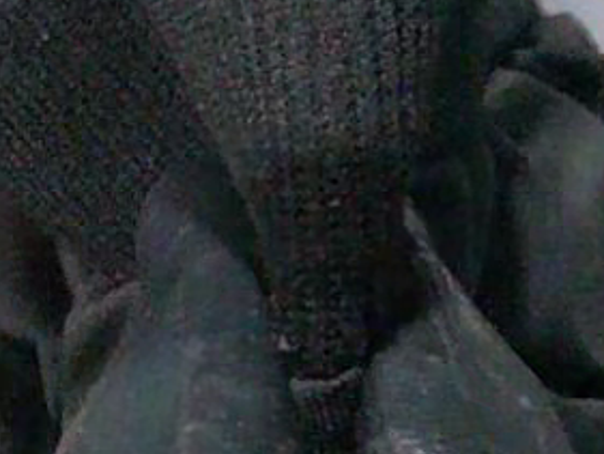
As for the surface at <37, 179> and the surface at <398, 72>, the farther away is the surface at <37, 179>.
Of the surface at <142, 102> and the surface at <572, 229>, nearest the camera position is the surface at <142, 102>.
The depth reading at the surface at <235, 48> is 2.3 inches.
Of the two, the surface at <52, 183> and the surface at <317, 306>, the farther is the surface at <52, 183>.
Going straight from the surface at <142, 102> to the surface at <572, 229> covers 2.6 inches.
